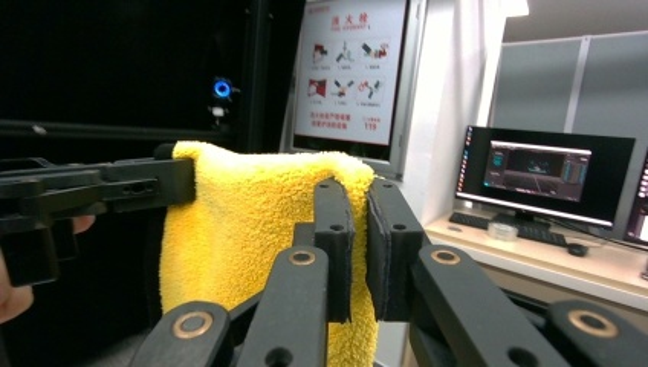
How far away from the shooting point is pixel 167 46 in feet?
3.92

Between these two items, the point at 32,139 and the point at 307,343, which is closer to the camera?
the point at 307,343

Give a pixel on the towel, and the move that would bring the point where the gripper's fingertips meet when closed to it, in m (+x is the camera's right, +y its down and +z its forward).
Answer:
(252, 222), offset (-0.039, 0.010, 0.031)

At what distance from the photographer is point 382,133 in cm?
135.6

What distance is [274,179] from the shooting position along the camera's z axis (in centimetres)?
13.4

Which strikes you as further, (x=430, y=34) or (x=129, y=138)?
(x=430, y=34)

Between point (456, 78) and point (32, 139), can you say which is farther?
point (456, 78)

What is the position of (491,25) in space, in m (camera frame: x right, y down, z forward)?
(0.830, -0.780, 1.629)

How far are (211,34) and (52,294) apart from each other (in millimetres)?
1135

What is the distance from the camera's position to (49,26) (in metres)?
0.93

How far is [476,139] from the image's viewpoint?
1.56m

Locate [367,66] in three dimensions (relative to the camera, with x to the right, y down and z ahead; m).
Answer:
(0.182, -0.480, 1.364)

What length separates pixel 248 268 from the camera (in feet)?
0.48

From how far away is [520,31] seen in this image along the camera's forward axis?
66.55 inches

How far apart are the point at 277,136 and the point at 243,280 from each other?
132.6cm

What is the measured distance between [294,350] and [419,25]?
1379 mm

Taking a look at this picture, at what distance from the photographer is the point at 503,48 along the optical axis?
1.64m

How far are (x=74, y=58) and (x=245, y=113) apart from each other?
1.946 ft
